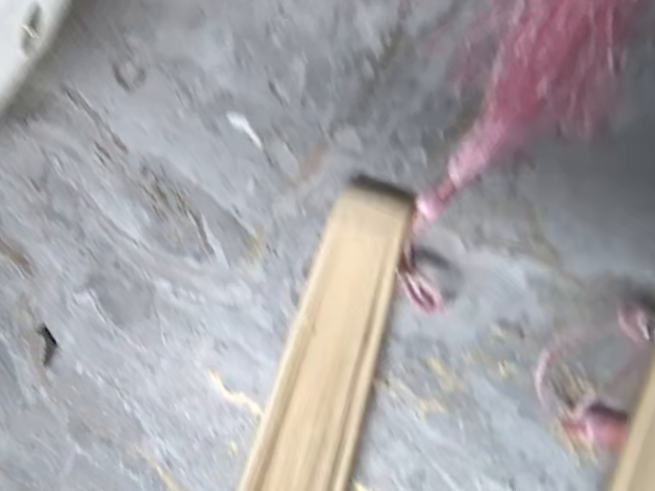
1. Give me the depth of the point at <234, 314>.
I'd estimate 0.22 metres.
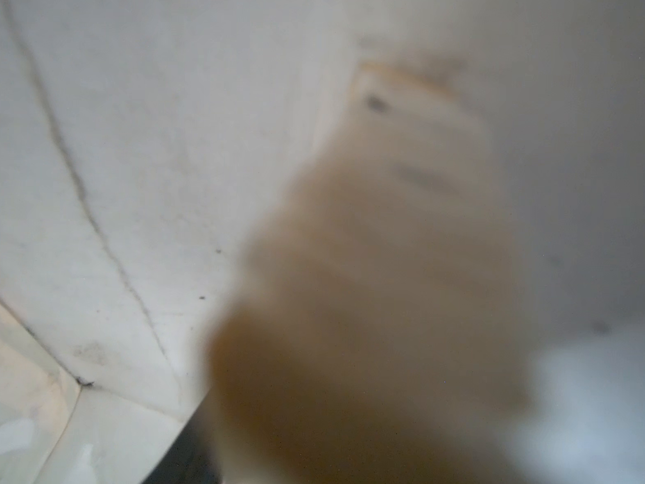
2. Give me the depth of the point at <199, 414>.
I'd estimate 0.07 metres.
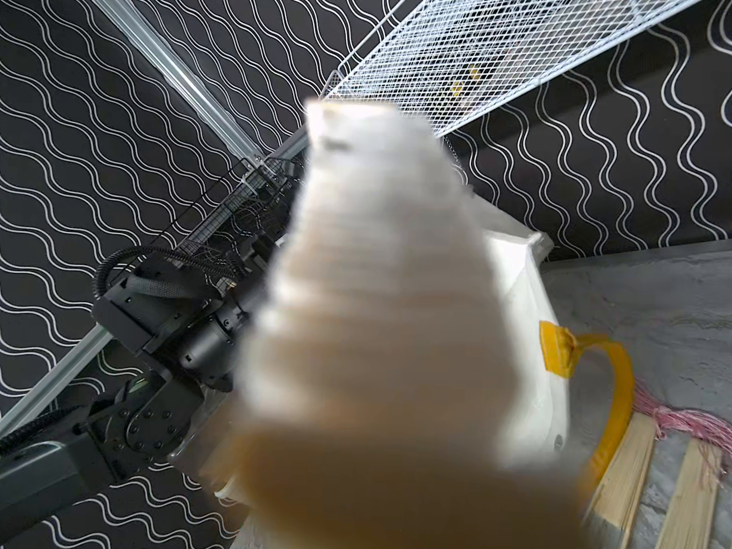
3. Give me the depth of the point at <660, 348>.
I'd estimate 0.35 metres.
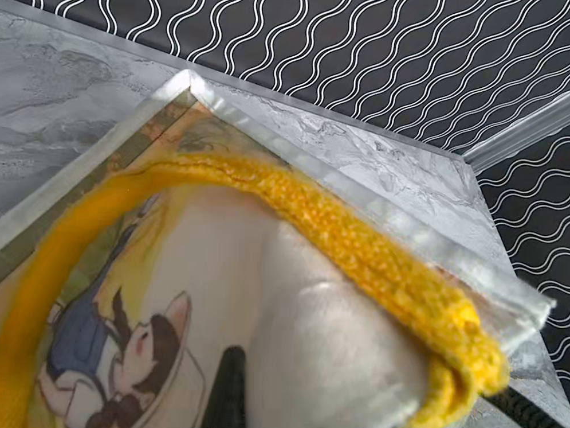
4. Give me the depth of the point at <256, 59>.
I'd estimate 0.51 metres.
